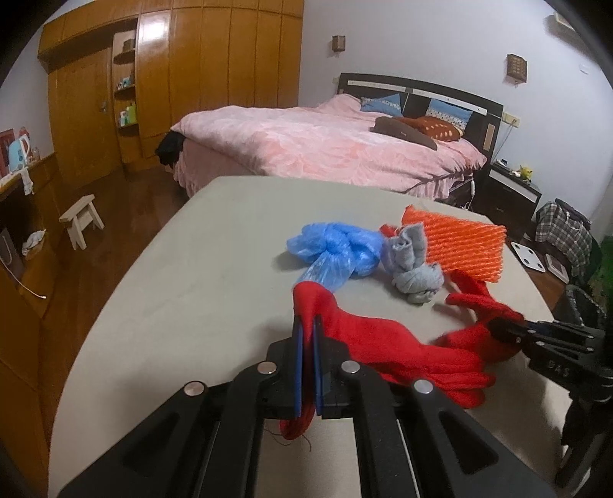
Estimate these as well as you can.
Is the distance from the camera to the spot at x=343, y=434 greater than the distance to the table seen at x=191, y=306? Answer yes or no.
no
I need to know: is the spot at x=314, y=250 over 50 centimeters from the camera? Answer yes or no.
no
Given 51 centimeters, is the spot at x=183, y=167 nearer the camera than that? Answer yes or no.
no
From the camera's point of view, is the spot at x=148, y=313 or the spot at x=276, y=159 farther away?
the spot at x=276, y=159
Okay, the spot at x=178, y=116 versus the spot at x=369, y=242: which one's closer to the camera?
the spot at x=369, y=242
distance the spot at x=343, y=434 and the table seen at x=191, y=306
around 16.5 centimeters
